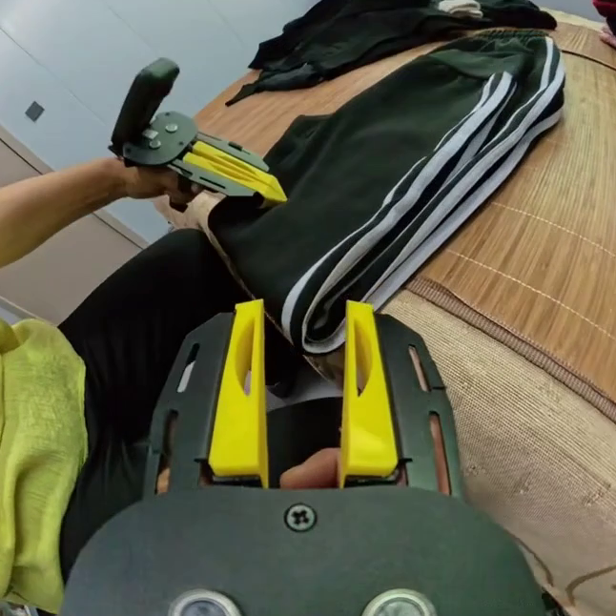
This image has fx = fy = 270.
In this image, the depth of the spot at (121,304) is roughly 32.6 cm.
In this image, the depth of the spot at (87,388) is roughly 25.7 cm.
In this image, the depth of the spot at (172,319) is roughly 35.0 cm.
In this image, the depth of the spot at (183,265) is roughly 37.3 cm.
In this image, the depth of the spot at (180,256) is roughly 37.8 cm.
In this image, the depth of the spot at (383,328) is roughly 9.9 cm.
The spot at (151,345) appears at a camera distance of 32.8 cm.
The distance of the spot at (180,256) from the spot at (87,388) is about 23.2 cm.
